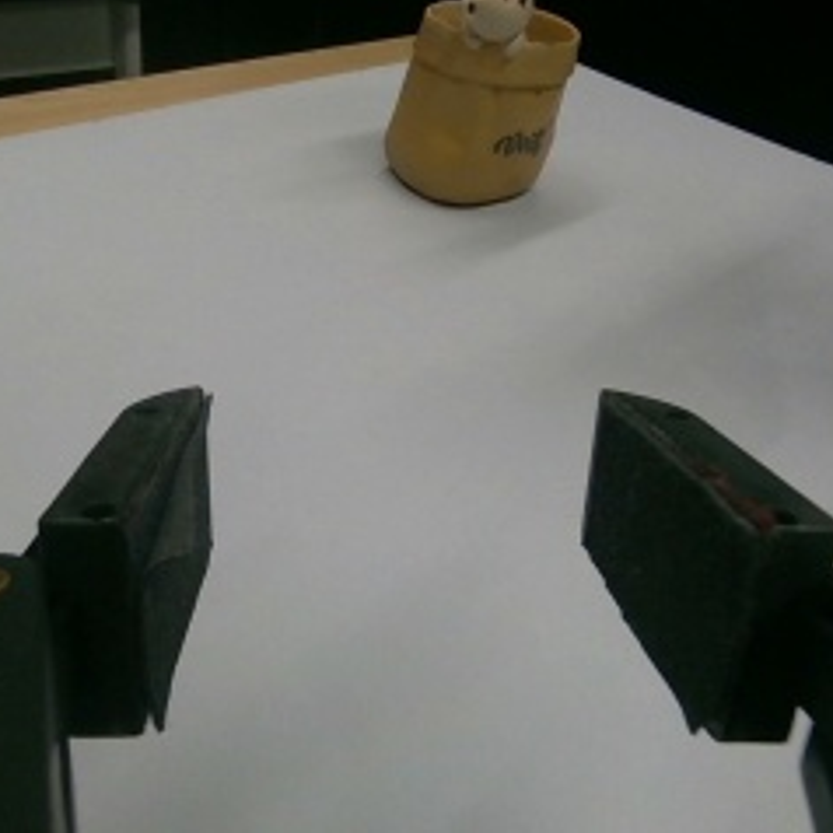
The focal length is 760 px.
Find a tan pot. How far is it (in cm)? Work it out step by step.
Position in the image: (470, 127)
Edges: (407, 80), (554, 125)
Apparent size = √((554 − 407)² + (125 − 80)²) = 154 px
Physical size ≈ 7.5 cm
Depth = focal length × physical size / apparent size = 760 × 7.5 / 154 = 37.0 cm
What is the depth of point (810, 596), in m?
0.07
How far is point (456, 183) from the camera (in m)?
0.37
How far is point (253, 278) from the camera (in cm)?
31.0
